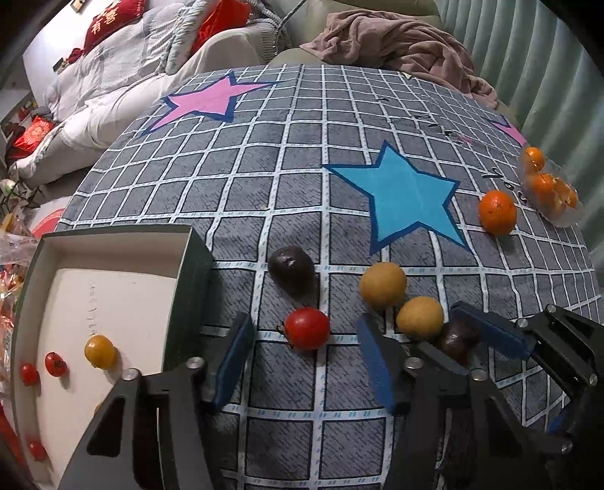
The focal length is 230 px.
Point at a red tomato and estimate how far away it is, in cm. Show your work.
Location: (307, 325)
Opposite edges: (284, 329), (329, 327)
Apparent size = √((329 - 284)² + (329 - 327)²) = 45 px
Actual size ≈ 2.2 cm
Distance = focal length · actual size / apparent size = 230 · 2.2 / 45 = 11.2 cm
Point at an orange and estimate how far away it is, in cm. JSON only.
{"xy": [498, 213], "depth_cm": 13.7}
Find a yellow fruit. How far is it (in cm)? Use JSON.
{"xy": [420, 319], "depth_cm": 10.7}
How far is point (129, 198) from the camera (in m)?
0.178
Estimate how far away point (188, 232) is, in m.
0.120
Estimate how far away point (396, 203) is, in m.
0.167
